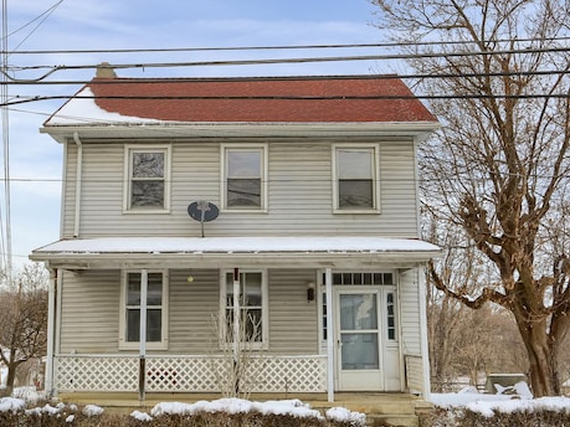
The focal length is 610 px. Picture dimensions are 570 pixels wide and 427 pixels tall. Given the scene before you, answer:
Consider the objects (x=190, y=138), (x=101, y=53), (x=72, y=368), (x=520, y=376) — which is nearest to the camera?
(x=101, y=53)

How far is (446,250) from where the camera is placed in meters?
16.7

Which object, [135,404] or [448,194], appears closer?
[135,404]

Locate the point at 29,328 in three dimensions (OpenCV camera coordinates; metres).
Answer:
(-11.84, 5.31, 27.48)

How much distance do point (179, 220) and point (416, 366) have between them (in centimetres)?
557

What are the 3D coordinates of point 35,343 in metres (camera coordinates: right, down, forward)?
(-11.43, 5.94, 27.20)

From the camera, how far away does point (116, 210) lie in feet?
41.7

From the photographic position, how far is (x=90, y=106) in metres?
13.5

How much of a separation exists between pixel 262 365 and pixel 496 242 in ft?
21.4

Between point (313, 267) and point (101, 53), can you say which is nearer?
point (101, 53)

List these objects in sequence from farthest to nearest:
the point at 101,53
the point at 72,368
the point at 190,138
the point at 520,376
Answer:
the point at 520,376
the point at 190,138
the point at 72,368
the point at 101,53

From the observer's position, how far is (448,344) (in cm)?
3221

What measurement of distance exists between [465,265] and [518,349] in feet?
111

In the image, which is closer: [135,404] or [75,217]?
[135,404]

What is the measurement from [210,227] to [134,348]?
292 cm

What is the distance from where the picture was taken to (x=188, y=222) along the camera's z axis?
41.8ft

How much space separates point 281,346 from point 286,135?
175 inches

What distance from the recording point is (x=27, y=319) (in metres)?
27.2

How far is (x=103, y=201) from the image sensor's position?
12743mm

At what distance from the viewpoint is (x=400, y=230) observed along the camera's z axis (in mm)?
12920

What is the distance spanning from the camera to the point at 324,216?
12947 millimetres

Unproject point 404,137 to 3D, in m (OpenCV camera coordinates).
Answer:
(2.53, -1.63, 13.26)

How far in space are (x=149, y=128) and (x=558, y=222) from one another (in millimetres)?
9251
